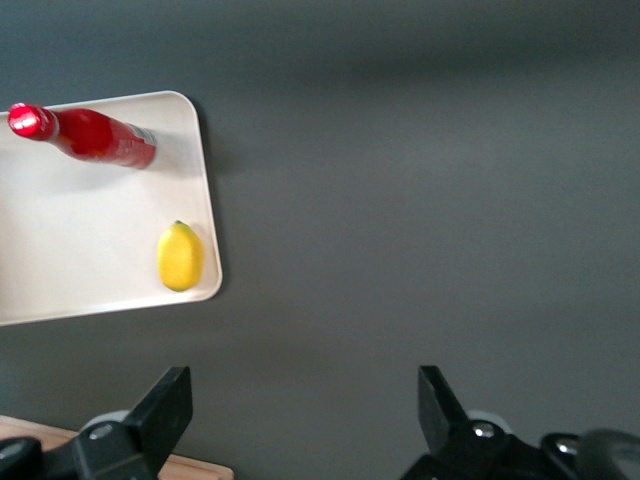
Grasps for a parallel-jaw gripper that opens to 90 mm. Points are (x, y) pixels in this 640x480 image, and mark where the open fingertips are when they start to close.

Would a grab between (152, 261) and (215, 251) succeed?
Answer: Yes

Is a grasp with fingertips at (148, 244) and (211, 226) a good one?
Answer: Yes

